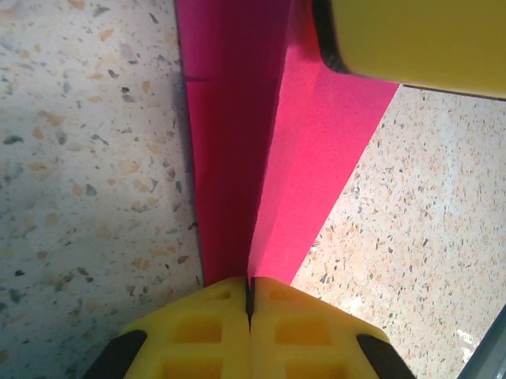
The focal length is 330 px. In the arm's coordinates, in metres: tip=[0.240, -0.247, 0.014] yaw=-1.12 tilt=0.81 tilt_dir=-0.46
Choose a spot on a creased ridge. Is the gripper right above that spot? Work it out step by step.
Creased ridge: at (255, 156)
Going straight down, the gripper lands at: (239, 290)
Offset right in the picture ~ -0.003 m
Offset up in the picture ~ 0.038 m
Picture right, in the arm's axes = (cos(yaw), sin(yaw)) = (cos(-1.12), sin(-1.12)) = (0.436, -0.900)
Picture up, in the arm's axes = (-sin(yaw), cos(yaw)) = (0.900, 0.436)
Move = offset right * picture right + offset up * picture up = -0.003 * (0.436, -0.900) + 0.038 * (0.900, 0.436) = (0.033, 0.019) m
Target = tip + move = (0.240, -0.247) + (0.033, 0.019) = (0.273, -0.228) m
Distance to move = sqrt(0.033**2 + 0.019**2) = 0.038 m
Lined up (within 0.02 m)? 0.038 >= 0.02, so no
